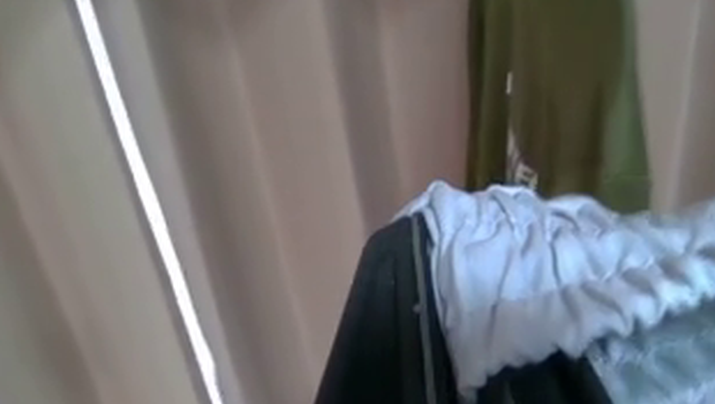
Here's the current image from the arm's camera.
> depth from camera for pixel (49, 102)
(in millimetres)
roughly 663 mm
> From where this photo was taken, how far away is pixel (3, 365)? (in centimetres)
roughly 76.1 cm
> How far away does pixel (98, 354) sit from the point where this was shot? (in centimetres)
roughly 82.6 cm
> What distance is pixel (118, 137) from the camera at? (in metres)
roughly 0.682 m
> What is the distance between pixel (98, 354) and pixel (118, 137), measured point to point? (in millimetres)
roughly 279 mm
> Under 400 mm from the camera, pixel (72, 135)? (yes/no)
no
